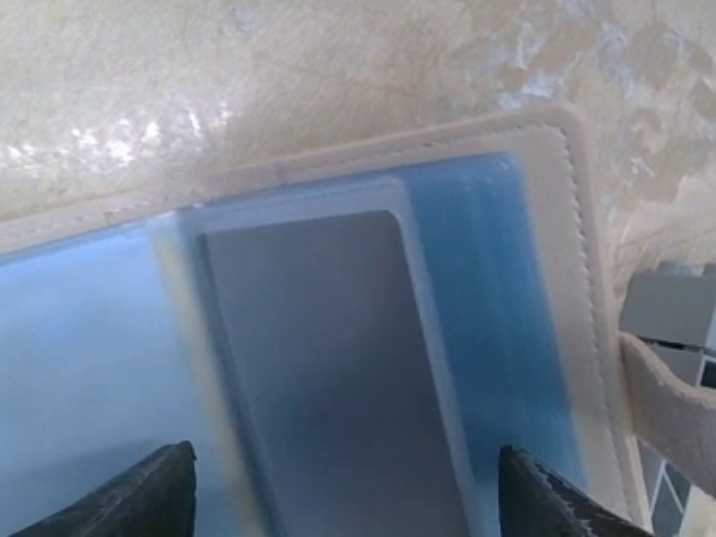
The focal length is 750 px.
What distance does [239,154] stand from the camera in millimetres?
166

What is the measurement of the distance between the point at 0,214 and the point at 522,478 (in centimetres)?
10.9

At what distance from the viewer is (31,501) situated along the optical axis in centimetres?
14.4

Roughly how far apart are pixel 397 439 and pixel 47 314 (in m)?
0.071

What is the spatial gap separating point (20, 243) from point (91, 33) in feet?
0.142

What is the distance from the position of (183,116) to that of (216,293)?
3.8cm

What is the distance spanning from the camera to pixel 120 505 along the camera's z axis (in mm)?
106

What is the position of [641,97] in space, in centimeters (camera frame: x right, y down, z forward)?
(8.1, -4.9, 21.6)

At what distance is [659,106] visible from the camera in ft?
0.720

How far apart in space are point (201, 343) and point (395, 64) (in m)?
0.080

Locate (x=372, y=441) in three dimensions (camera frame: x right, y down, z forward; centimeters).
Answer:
(0.3, 3.3, 14.2)

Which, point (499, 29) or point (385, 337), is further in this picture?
point (499, 29)

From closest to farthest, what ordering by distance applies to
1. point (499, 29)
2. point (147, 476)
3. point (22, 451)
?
1. point (147, 476)
2. point (22, 451)
3. point (499, 29)

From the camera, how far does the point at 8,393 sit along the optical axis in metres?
0.143

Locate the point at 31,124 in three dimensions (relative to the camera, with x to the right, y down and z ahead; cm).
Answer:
(-6.2, -2.7, 14.8)

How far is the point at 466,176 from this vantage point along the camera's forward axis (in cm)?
13.3

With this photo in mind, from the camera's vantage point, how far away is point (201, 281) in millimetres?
157

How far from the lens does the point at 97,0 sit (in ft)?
0.501

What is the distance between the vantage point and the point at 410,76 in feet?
0.602

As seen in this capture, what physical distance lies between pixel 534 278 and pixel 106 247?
3.21 inches

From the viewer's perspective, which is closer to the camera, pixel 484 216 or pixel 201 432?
pixel 484 216

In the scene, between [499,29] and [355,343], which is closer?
[355,343]

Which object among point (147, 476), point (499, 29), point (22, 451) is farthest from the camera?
point (499, 29)
